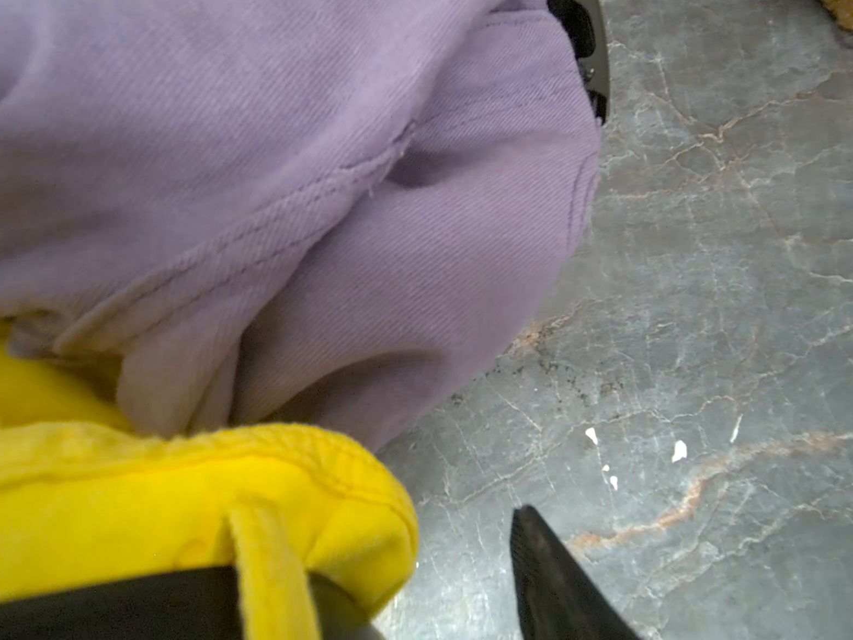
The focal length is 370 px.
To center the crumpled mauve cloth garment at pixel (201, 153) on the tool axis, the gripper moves 5.6 centimetres left and 8.0 centimetres up.
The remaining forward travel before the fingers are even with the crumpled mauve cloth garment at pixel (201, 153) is 3.4 centimetres.
